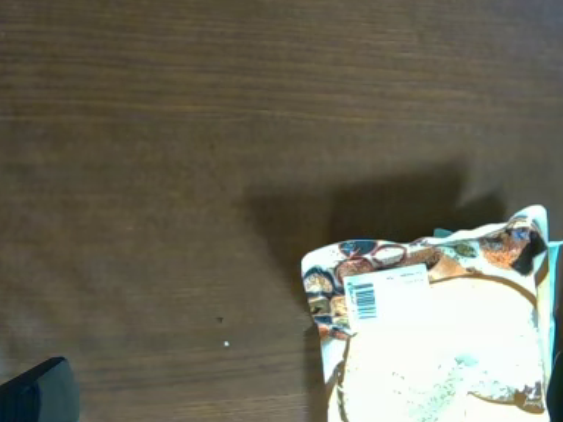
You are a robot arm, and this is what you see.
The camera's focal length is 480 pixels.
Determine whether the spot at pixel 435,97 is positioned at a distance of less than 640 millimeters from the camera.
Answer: yep
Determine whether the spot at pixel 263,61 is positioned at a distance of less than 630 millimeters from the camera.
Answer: yep
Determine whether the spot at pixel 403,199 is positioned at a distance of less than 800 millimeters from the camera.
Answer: yep
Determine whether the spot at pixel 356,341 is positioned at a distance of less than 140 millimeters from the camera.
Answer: nope
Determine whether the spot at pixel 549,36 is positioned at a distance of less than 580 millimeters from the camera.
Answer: yep
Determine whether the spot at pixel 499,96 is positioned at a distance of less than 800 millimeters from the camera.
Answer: yep
